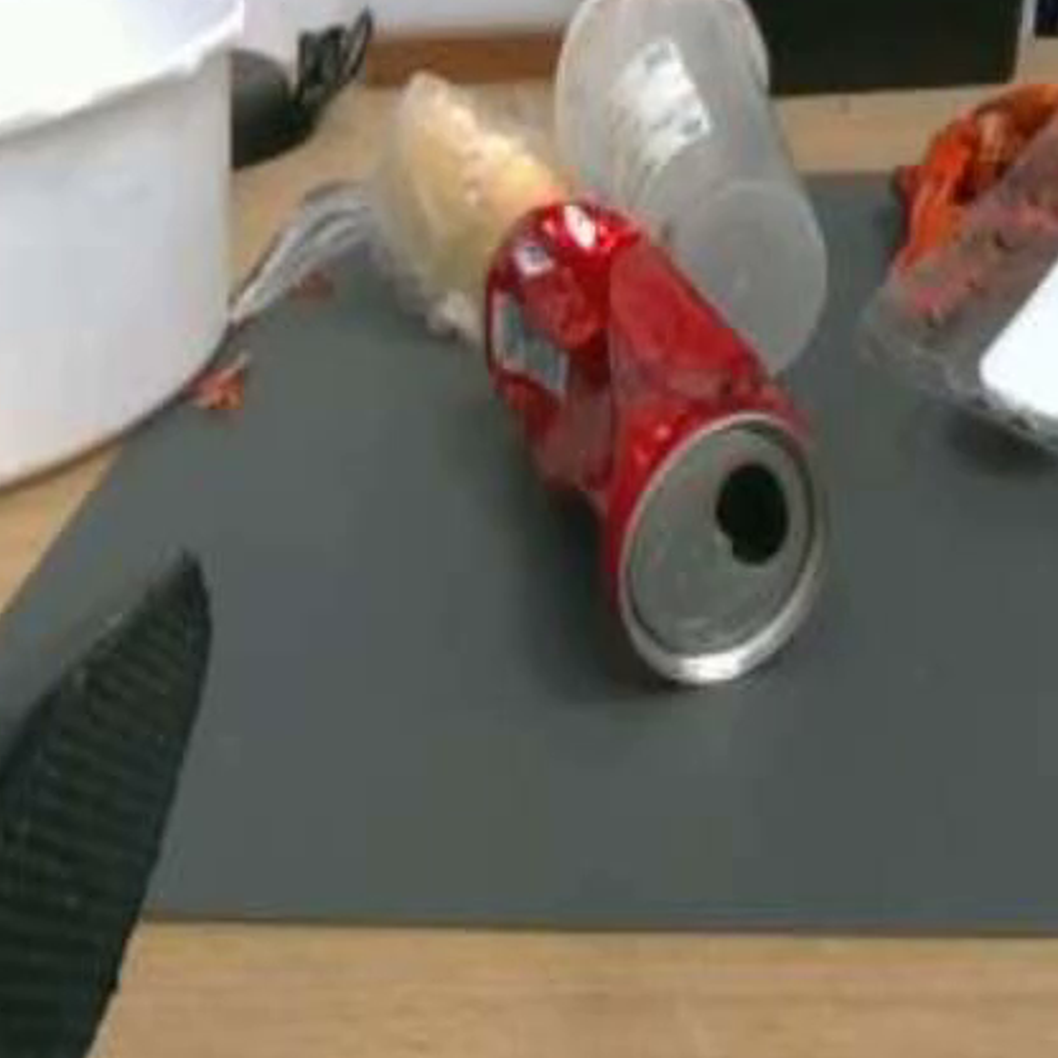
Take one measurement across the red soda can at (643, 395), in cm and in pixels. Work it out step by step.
True span ~ 13.5 cm
Edge pixels: (543, 206), (778, 649)
Apparent span = sqrt((778 - 543)**2 + (649 - 206)**2) = 501 px
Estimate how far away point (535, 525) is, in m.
0.35
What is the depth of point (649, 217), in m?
0.40
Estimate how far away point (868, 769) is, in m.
0.27
